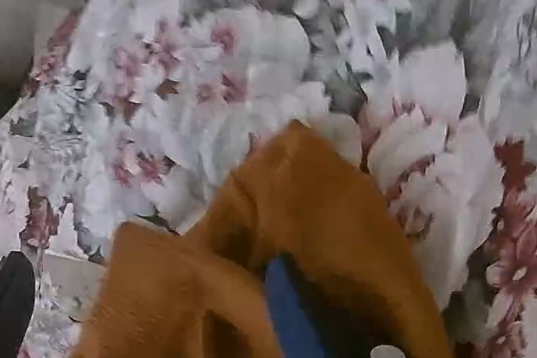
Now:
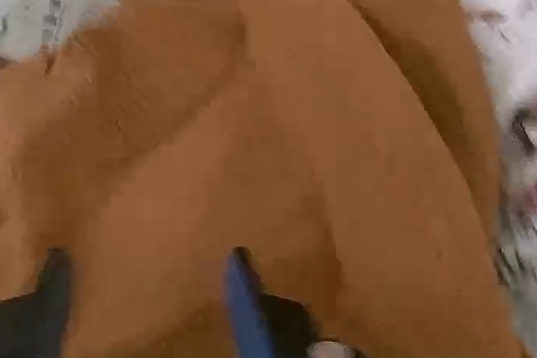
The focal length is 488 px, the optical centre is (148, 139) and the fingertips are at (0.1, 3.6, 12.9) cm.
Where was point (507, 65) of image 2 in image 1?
[447, 218]
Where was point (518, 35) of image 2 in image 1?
[449, 175]
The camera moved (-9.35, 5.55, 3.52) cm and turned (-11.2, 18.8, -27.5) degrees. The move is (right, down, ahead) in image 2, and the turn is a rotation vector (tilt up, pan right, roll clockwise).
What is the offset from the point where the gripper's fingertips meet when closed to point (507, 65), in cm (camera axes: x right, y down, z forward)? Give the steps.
Same point in image 1: (447, 218)
Lens distortion: too large to triangulate
Depth by eye: about 13.6 cm
Right of the camera: about 12.7 cm
Down from the camera: about -2.6 cm
From the fingertips = (right, down, depth) - fingertips = (12.7, -2.6, 13.6) - (0.1, 3.6, 12.9) = (12.6, -6.2, 0.7) cm
Between the fingers? no
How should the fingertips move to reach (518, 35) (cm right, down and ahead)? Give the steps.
Same point in image 1: (449, 175)
Lens distortion: too large to triangulate
Depth by eye: about 13.5 cm
Right of the camera: about 13.3 cm
Down from the camera: about -3.7 cm
From the fingertips = (right, down, depth) - fingertips = (13.3, -3.7, 13.5) - (0.1, 3.6, 12.9) = (13.2, -7.3, 0.6) cm
Between the fingers? no
